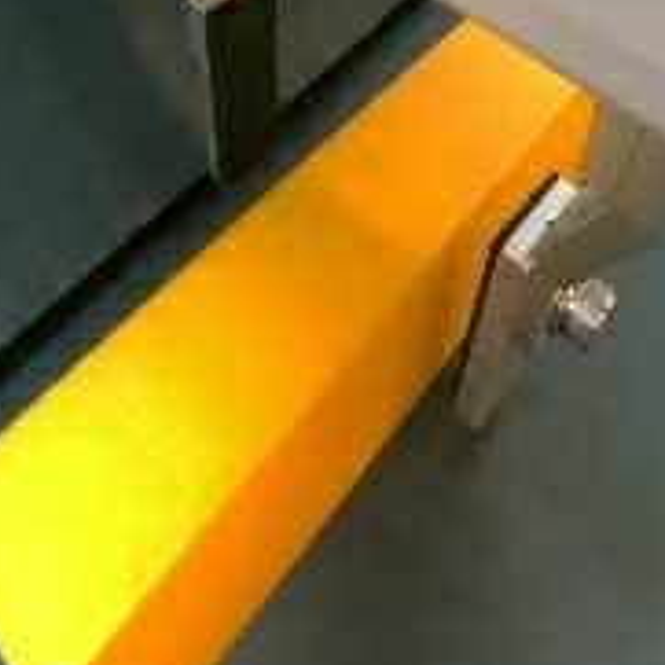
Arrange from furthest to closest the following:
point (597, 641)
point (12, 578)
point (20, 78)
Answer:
point (20, 78)
point (597, 641)
point (12, 578)

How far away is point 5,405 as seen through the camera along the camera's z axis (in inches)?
5.66

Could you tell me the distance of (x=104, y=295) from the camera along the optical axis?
16.3 cm

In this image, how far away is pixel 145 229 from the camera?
0.583 ft

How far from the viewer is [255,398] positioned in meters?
0.100

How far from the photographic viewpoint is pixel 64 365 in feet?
0.494

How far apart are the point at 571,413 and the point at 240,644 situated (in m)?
0.088

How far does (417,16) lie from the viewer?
244 mm

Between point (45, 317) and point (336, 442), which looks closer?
point (336, 442)

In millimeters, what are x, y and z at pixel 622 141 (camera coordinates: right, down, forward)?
(44, -21, 89)

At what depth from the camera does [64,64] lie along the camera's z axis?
6.16 inches

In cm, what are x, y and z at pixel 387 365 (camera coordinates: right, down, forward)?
(1.1, 0.5, 11.9)

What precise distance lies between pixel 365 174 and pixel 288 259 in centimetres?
2.6

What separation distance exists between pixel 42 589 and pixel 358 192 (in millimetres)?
84

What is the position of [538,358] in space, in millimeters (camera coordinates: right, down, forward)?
(53, 5, 150)

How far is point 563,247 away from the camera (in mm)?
102

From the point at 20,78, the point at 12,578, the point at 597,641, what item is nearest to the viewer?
the point at 12,578

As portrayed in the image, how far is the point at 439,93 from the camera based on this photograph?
5.78 inches

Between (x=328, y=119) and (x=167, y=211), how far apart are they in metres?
0.063

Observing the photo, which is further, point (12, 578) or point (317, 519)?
point (317, 519)

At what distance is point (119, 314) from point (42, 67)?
0.053 m

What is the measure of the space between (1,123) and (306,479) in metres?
0.108

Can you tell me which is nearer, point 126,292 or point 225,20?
point 225,20
